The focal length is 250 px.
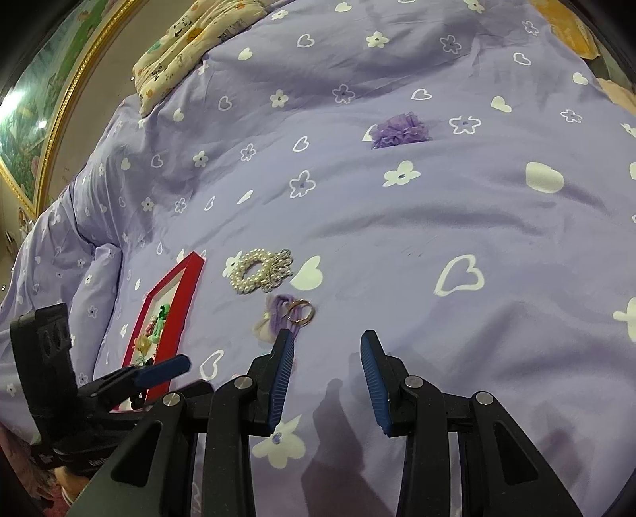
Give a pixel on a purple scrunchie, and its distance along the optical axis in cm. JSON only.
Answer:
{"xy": [399, 129], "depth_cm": 25.1}

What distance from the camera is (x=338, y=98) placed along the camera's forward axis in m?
0.39

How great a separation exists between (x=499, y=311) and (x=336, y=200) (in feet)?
0.70

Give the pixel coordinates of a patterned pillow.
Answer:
[186, 43]

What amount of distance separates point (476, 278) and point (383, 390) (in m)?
0.10

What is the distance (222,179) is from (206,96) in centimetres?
23.4

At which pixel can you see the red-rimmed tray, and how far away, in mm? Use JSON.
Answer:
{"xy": [186, 286], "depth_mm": 352}

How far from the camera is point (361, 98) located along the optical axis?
0.38 m

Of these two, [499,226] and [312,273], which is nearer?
[499,226]

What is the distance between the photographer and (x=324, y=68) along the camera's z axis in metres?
0.35

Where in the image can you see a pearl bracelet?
(256, 273)

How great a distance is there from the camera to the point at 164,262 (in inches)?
21.53

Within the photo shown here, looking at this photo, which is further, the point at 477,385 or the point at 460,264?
the point at 460,264

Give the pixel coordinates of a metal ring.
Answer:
(312, 314)

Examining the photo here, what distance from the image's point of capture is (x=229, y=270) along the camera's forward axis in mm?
327

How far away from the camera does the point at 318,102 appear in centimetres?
41.1

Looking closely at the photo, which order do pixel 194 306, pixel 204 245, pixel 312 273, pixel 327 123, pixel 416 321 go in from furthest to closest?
pixel 204 245
pixel 327 123
pixel 194 306
pixel 312 273
pixel 416 321

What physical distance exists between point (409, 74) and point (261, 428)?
1.712ft

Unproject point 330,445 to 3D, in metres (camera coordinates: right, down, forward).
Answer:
(0.004, 0.098, 0.114)

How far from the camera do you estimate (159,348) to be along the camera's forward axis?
10.20 inches

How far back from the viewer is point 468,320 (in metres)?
0.11

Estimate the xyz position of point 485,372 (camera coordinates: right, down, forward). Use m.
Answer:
(0.083, 0.051, 0.098)
